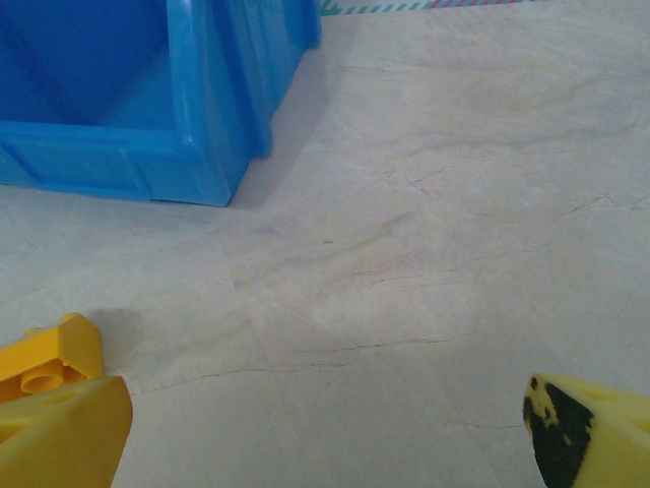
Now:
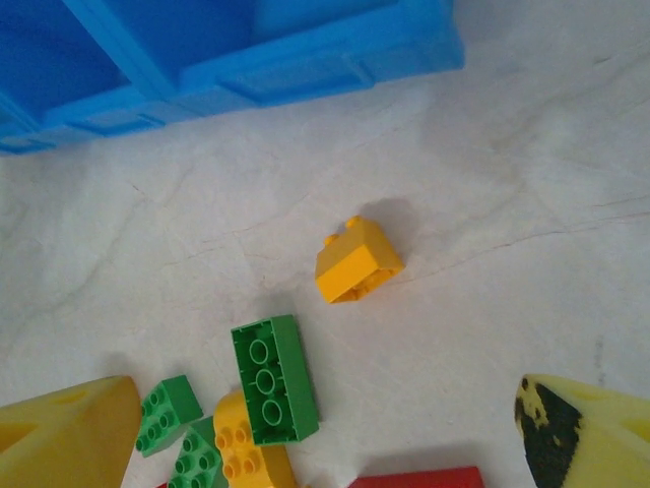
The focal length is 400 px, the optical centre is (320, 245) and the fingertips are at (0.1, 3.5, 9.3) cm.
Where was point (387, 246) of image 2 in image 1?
[93, 351]
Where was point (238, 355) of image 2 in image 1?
out of view
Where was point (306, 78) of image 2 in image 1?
[88, 170]
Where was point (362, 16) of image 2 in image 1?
[149, 130]
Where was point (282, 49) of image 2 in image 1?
[73, 133]
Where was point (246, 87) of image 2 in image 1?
[29, 162]
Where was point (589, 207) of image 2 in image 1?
[294, 352]
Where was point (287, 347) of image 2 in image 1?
out of view
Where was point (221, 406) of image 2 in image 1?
out of view
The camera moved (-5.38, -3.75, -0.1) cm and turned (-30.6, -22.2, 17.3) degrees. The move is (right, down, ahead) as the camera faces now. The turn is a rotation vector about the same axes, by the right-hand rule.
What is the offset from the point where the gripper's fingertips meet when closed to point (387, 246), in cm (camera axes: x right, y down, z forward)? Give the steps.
Match in image 1: (93, 351)
Lens distortion: small
Corrected for the turn = (93, 351) rotated by (30.6, 22.2, -17.3) degrees = (276, 166)
Disparity in x = 276 − 387 = -111 px
Pixels from centre = 276 − 320 = -44 px
Depth = (focal length × move right − pixels from centre × move ahead) ÷ disparity = (400 × (-5.38) − (-44) × (-0.1)) ÷ (-111) = (-2152 − 4.4) ÷ (-111) = -2156.4 ÷ (-111) = 19.4 cm
Right of the camera = (x − centre x) × depth ÷ focal length = (387 − 320) × 19.4 ÷ 400 = 3.2 cm
Down from the camera = (y − centre y) × depth ÷ focal length = (246 − 245) × 19.4 ÷ 400 = 0.0 cm
Offset = (right, down, depth) − fingertips = (3.2, 0.0, 19.4) − (0.1, 3.5, 9.3) = (3.1, -3.5, 10.1) cm
Between the fingers? no
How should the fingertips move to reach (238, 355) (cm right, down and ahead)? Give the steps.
Match in image 1: out of view, so can't triangulate
Depth by eye ≈ 22.2 cm
Right of the camera = (x − centre x) × depth ÷ focal length = (238 − 320) × 22.2 ÷ 400 = -4.6 cm
Down from the camera = (y − centre y) × depth ÷ focal length = (355 − 245) × 22.2 ÷ 400 = 6.1 cm
Offset = (right, down, depth) − fingertips = (-4.6, 6.1, 22.2) − (0.1, 3.5, 9.3) = (-4.7, 2.6, 12.9) cm
Between the fingers? no
